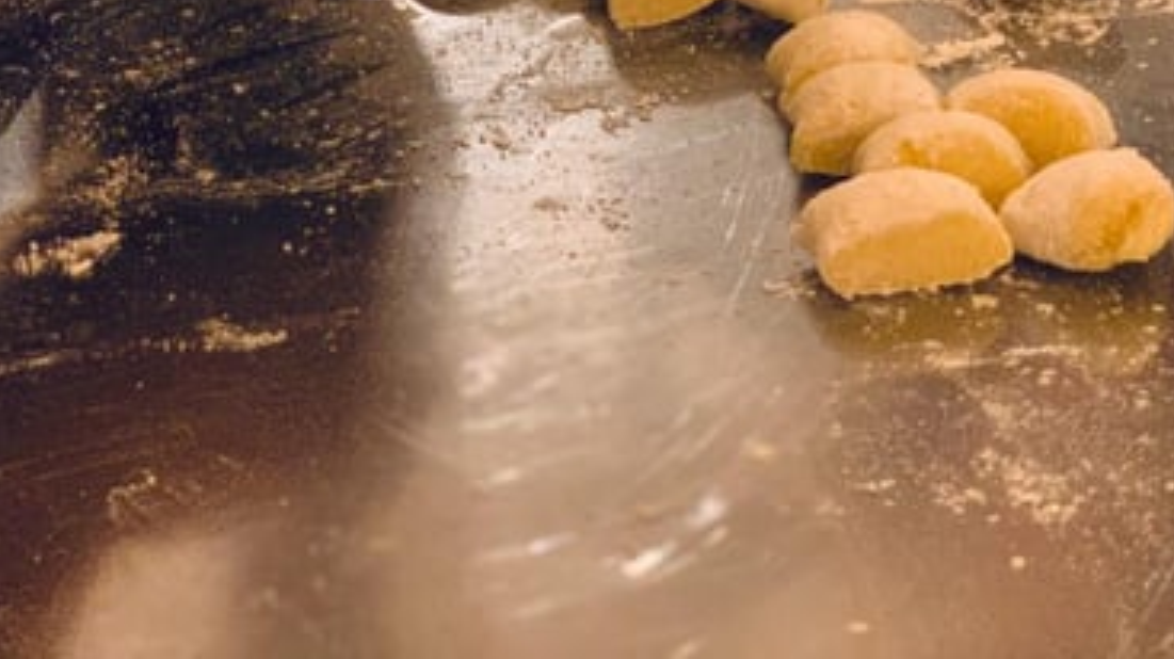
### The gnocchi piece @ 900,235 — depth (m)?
Maybe 0.428 m.

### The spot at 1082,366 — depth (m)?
Maybe 0.422 m.

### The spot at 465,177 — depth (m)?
Maybe 0.453 m.

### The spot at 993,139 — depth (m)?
Maybe 0.449 m.

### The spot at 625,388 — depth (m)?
Maybe 0.415 m.

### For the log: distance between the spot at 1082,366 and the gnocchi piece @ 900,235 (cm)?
Around 2.8 cm, point to point.

